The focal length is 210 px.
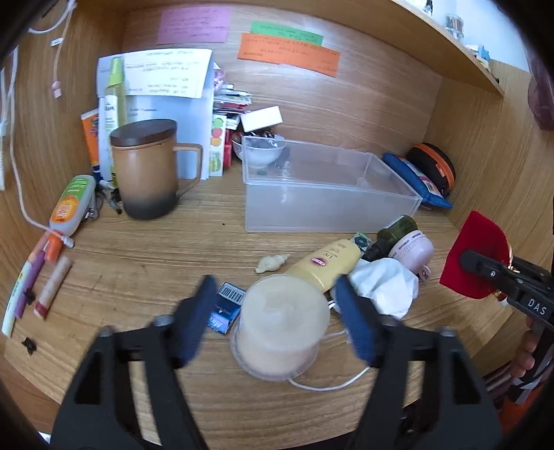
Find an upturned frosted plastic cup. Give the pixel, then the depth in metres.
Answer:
(280,329), 0.103 metres

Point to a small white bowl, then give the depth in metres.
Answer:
[263, 152], 0.357 metres

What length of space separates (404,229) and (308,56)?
37.7cm

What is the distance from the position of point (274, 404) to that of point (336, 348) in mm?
75

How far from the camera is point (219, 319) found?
161 mm

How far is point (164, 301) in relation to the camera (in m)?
0.168

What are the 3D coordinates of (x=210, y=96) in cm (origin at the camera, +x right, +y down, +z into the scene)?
(-9.6, -18.6, 25.8)

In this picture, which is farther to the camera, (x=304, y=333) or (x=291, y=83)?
(x=291, y=83)

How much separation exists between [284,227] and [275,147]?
16.1 centimetres

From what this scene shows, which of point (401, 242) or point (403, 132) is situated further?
point (403, 132)

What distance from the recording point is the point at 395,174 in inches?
12.40

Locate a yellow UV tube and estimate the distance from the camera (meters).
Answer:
(329, 263), 0.205 meters

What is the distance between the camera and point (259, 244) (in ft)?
0.814

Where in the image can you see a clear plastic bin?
(329,187)

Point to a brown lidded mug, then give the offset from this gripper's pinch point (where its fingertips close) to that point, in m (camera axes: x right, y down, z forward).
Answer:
(149, 170), offset (-0.143, -0.096, 0.073)

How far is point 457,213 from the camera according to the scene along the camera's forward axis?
0.378m

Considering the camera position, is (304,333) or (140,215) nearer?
(304,333)

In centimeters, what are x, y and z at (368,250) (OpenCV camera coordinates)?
(11.8, 3.4, 25.5)

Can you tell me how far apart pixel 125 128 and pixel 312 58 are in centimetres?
37.2

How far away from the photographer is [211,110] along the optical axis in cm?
27.7

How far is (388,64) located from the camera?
0.343m

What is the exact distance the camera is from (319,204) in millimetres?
247
